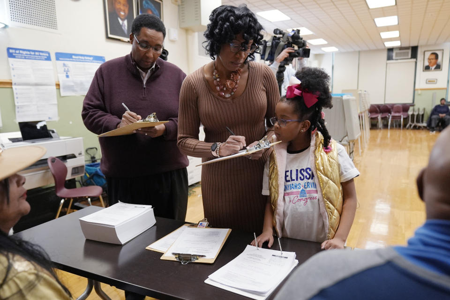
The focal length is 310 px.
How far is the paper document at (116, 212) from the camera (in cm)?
134.7
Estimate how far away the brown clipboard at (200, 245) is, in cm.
109.0
